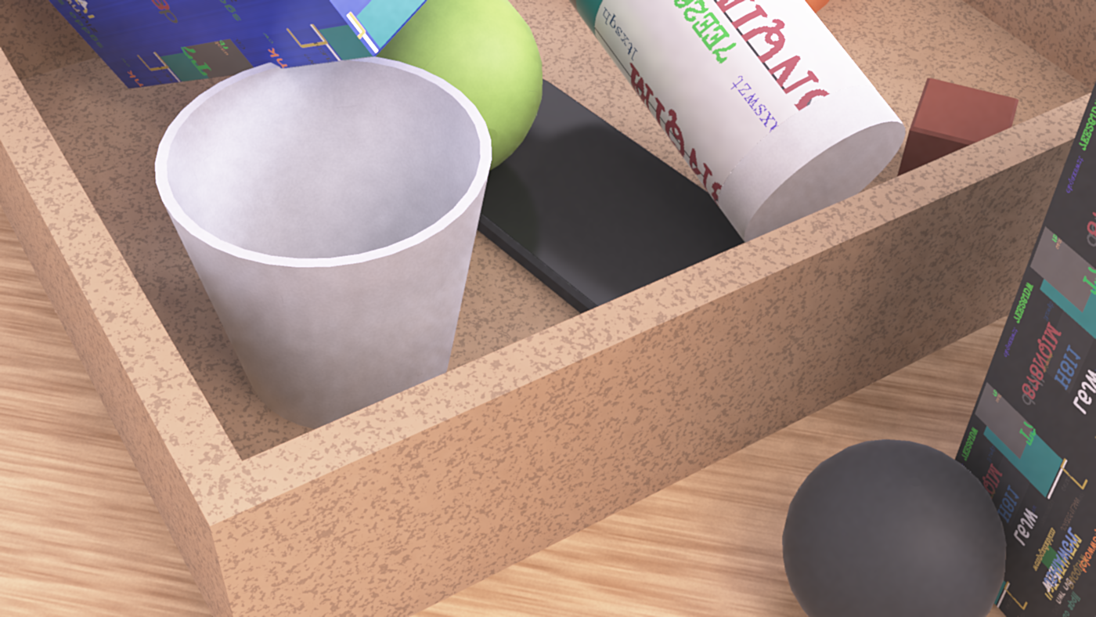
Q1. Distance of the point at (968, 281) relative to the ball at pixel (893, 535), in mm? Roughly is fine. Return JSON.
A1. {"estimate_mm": 124}

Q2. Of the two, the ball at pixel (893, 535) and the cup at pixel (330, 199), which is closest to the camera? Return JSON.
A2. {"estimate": "ball"}

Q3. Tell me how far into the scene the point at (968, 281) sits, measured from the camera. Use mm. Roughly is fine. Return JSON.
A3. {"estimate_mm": 432}

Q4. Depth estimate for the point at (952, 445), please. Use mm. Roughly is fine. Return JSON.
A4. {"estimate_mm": 424}

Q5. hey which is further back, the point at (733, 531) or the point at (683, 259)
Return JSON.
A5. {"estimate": "point at (683, 259)"}

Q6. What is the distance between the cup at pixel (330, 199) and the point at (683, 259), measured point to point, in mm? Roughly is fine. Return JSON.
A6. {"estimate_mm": 118}

